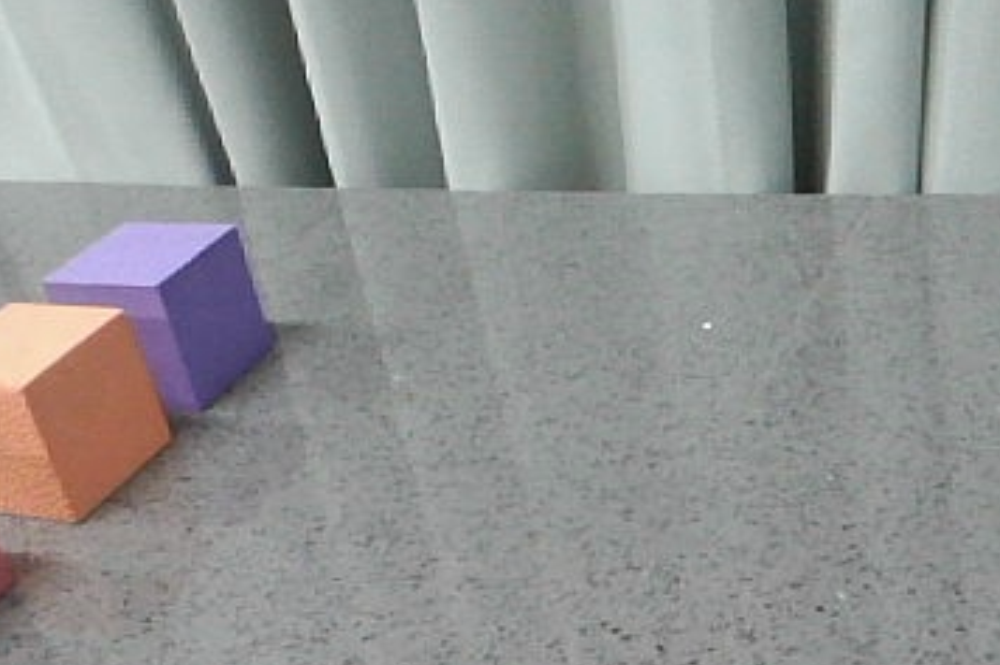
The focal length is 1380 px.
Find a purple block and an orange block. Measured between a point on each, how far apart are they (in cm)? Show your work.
Purple block: at (178, 276), depth: about 56.3 cm
Orange block: at (40, 402), depth: about 50.2 cm
Gap in the image plane: about 6.6 cm
Depth gap = 56.3 - 50.2 = 6.1 cm
Total distance = sqrt(gap in the image plane^2 + depth gap^2) = sqrt(6.6^2 + 6.1^2) = 9.0 cm
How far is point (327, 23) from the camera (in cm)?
76.0
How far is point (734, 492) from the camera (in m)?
0.47
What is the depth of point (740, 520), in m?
0.46
